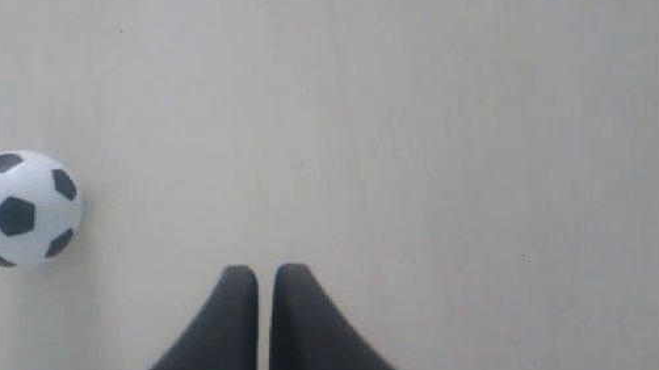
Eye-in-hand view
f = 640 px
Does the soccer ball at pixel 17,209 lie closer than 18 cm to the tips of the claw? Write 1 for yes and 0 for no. 1
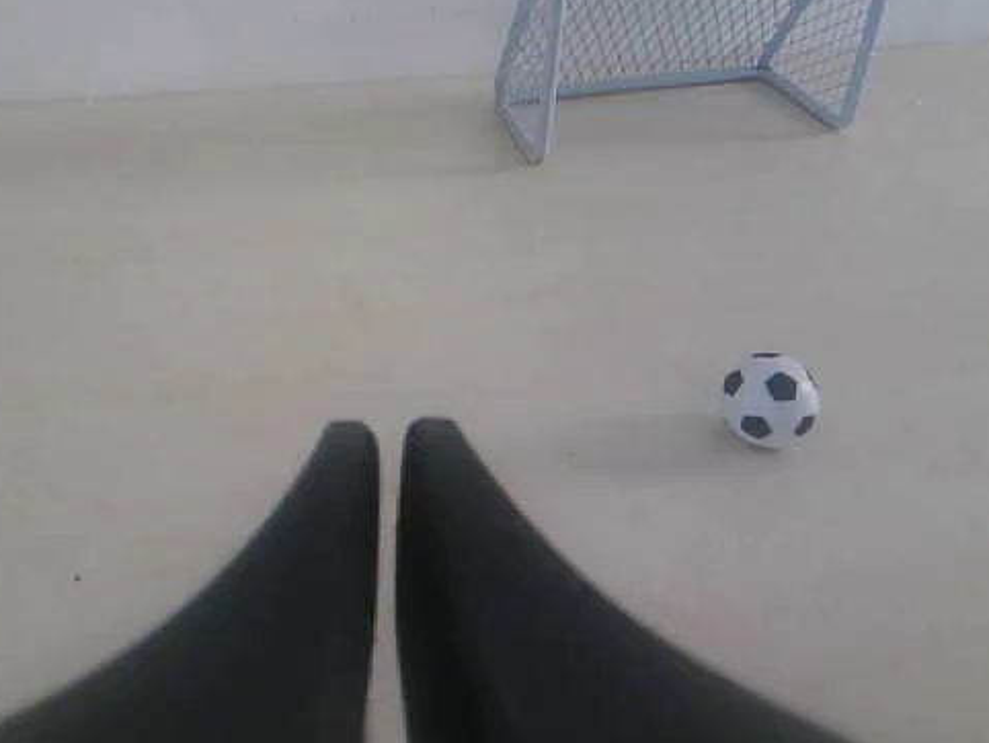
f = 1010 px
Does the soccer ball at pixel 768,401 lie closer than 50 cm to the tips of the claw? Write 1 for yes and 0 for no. 1
